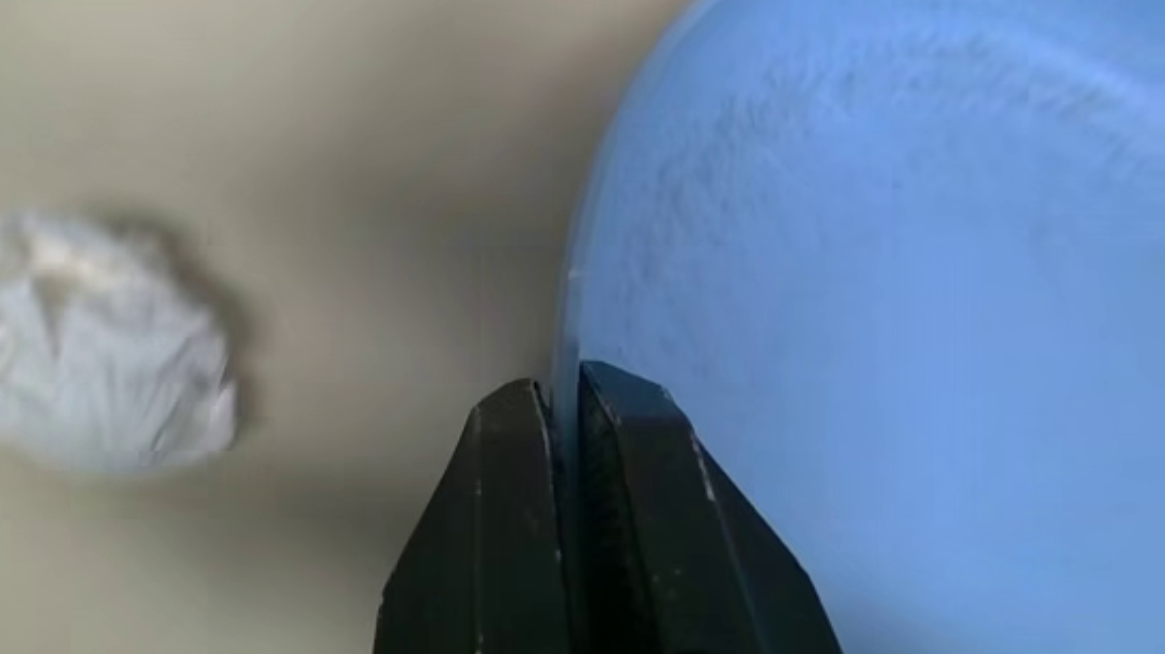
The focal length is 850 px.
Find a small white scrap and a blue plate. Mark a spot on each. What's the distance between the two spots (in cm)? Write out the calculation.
Small white scrap: pixel (92, 370), depth ≈ 12.2 cm
Blue plate: pixel (873, 219), depth ≈ 14.2 cm
Gap in the image plane ≈ 12.5 cm
Depth gap = 14.2 - 12.2 = 2.0 cm
Total distance = √(gap in the image plane² + depth gap²) = √(12.5² + 2.0²) = 12.7 cm
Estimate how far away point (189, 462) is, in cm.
12.1
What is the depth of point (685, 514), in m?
0.068
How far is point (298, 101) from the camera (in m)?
0.148
